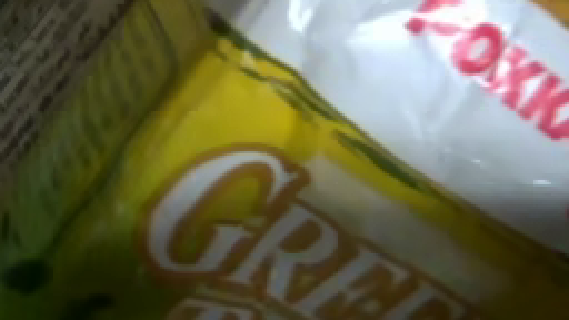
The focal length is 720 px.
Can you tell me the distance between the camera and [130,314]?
6.8 centimetres

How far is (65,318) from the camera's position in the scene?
6.8 cm

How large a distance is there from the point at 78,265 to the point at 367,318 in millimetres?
28

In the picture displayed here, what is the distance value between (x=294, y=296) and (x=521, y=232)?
0.071 feet

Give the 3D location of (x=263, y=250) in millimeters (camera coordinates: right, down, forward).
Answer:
(-2, 8, 67)

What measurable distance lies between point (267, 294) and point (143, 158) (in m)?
0.018

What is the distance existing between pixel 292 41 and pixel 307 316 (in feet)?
0.092

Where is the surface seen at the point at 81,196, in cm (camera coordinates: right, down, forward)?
(-1.9, 0.3, 6.5)

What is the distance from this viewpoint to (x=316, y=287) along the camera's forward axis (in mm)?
70

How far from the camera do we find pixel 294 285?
6.9 centimetres

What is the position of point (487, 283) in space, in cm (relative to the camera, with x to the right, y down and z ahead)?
(1.9, 1.1, 7.2)

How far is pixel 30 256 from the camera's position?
0.068 m

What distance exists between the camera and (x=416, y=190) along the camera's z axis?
0.066 m

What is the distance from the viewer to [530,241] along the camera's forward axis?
71 mm

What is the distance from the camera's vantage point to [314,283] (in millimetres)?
69

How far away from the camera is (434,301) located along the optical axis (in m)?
0.072
